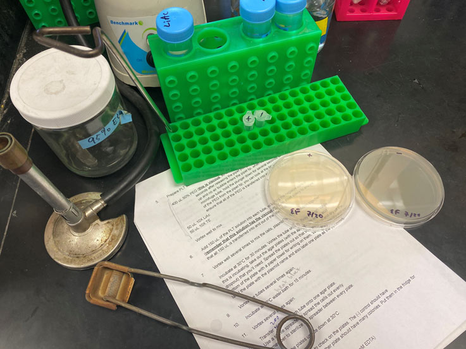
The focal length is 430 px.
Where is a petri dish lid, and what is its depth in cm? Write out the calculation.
Pixel: (398, 187)
Endpoints: (356, 164), (439, 209)
Size in the image = √((439 - 356)² + (209 - 164)²) = 94 px
Real size ≈ 9.5 cm
Distance = focal length · real size / size in the image = 430 · 9.5 / 94 = 43.5 cm
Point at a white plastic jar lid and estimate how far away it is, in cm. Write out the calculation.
Pixel: (61, 89)
Endpoints: (11, 95), (114, 81)
Size in the image = √((114 - 11)² + (95 - 81)²) = 104 px
Real size ≈ 8.8 cm
Distance = focal length · real size / size in the image = 430 · 8.8 / 104 = 36.4 cm
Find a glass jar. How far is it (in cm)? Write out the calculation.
Pixel: (76, 110)
Endpoints: (30, 59), (122, 165)
Size in the image = √((122 - 30)² + (165 - 59)²) = 140 px
Real size ≈ 12.2 cm
Distance = focal length · real size / size in the image = 430 · 12.2 / 140 = 37.5 cm
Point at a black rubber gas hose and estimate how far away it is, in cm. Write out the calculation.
Pixel: (147, 148)
Endpoints: (116, 200), (143, 99)
Size in the image = √((143 - 116)² + (200 - 99)²) = 105 px
Real size ≈ 10.6 cm
Distance = focal length · real size / size in the image = 430 · 10.6 / 105 = 43.4 cm
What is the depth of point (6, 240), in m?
0.413
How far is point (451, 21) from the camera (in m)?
0.554
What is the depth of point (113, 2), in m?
0.400
